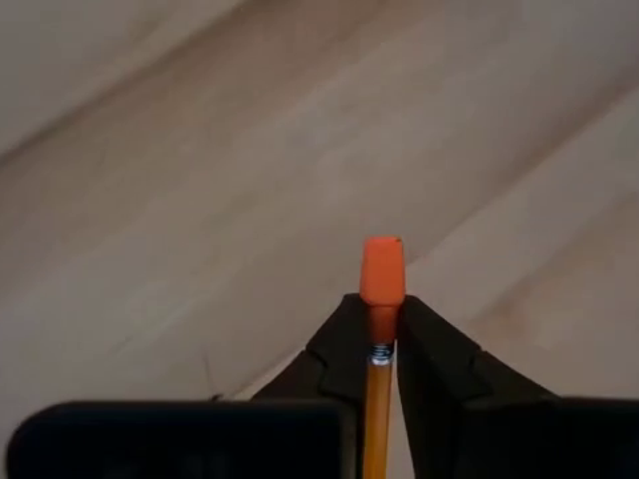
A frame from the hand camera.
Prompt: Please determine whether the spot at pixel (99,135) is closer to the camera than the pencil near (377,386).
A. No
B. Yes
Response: A.

